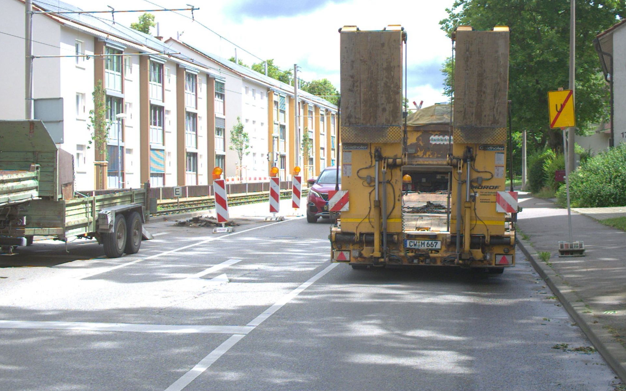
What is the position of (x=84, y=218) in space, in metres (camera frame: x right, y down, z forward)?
(-3.63, 0.36, 17.82)

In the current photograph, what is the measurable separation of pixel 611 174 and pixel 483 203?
82.4 feet

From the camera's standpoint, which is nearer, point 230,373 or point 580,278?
point 230,373

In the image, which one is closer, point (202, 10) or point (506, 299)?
point (506, 299)

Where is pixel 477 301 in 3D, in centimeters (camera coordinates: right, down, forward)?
(199, 128, 1360)

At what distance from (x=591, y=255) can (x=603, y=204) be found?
66.3 ft

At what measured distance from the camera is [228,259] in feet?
63.5

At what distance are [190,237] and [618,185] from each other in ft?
61.2

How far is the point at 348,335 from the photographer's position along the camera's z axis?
35.0 feet

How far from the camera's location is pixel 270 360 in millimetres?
9172

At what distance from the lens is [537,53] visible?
52.7 m

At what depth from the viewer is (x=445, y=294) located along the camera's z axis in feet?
46.9

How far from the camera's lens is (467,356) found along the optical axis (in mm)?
9620

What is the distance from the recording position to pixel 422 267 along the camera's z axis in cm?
1504

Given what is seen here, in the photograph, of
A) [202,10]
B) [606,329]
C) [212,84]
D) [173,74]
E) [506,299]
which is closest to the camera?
[606,329]

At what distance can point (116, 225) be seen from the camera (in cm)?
1867

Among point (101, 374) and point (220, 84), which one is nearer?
point (101, 374)

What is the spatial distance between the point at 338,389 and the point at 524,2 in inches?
1823

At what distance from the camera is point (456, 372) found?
28.7 ft

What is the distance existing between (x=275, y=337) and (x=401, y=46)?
548 cm

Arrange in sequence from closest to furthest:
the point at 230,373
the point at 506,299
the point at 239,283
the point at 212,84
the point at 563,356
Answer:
the point at 230,373 < the point at 563,356 < the point at 506,299 < the point at 239,283 < the point at 212,84

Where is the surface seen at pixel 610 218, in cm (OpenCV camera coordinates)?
(829, 63, 3128)

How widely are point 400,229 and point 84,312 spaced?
468cm
